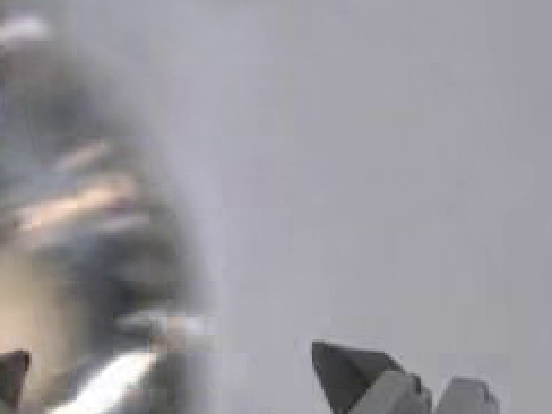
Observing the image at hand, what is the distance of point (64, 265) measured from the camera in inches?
13.43

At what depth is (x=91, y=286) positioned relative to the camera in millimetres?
339

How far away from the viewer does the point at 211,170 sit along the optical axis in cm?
55.3

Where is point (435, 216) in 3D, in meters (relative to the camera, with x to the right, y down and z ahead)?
(0.094, 0.005, 0.474)

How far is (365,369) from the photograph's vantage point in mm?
207

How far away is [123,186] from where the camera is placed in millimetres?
356

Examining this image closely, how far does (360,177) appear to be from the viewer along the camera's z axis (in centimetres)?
51.3

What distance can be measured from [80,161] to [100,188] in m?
0.017

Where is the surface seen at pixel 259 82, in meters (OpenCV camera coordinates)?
(-0.015, -0.094, 0.569)

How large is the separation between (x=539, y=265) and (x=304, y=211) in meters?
0.150

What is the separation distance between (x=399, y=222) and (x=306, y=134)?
0.330 feet

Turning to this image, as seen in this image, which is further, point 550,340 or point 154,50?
point 154,50

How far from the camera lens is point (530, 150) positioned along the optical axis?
471 mm

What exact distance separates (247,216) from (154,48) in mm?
155

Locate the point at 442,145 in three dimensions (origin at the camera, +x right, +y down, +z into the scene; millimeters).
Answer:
(100, -38, 485)

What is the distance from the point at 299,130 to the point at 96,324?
0.257 meters

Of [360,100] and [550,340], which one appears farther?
[360,100]

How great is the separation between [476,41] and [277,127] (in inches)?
5.63

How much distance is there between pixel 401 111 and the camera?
511 millimetres

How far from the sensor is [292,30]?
0.572 metres
